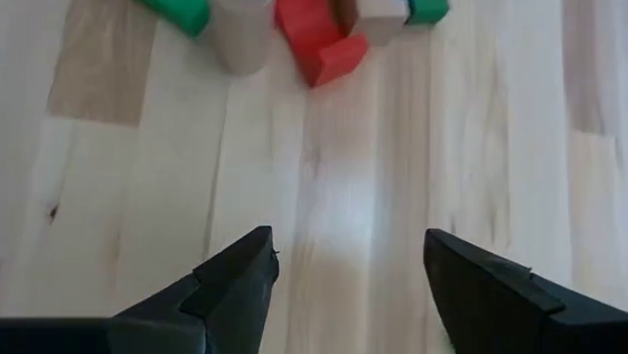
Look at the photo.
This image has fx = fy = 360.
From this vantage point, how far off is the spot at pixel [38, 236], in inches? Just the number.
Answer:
7.0
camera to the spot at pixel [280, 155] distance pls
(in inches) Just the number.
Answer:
8.0
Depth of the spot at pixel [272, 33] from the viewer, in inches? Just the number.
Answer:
8.5
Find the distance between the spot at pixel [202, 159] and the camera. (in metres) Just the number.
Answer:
0.196
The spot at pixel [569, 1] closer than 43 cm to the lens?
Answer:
Yes.
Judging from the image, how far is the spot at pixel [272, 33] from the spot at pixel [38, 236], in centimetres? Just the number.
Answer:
16.4
